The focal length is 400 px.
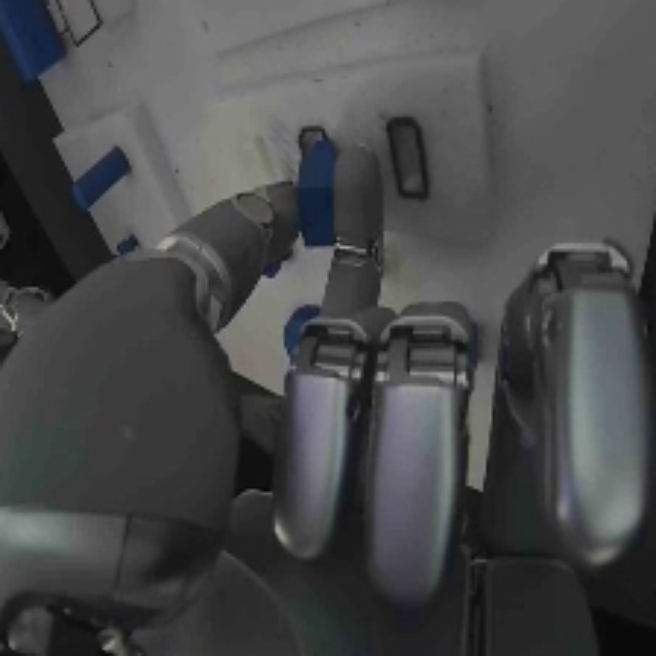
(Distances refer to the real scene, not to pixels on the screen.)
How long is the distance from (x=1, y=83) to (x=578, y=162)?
1.698 ft

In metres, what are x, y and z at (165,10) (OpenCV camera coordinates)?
(-0.071, -0.115, 0.146)

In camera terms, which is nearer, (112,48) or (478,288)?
(478,288)

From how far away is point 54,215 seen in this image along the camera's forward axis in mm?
449

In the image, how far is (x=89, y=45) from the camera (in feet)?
0.616

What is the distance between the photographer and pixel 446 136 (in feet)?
0.368

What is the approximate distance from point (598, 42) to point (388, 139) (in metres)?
0.068

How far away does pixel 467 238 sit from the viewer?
13.1 cm

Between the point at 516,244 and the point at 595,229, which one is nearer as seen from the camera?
the point at 595,229

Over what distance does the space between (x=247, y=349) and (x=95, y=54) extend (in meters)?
0.211

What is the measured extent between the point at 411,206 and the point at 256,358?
0.701 ft

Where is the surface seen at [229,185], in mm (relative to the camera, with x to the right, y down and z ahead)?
(-48, -56, 189)

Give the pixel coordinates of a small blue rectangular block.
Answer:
(314, 188)

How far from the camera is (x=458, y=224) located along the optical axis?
0.424ft

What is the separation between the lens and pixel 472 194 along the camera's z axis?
0.392 ft

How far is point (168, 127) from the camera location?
0.647ft

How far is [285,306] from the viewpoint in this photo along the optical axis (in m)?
0.246

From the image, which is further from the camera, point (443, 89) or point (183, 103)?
point (183, 103)
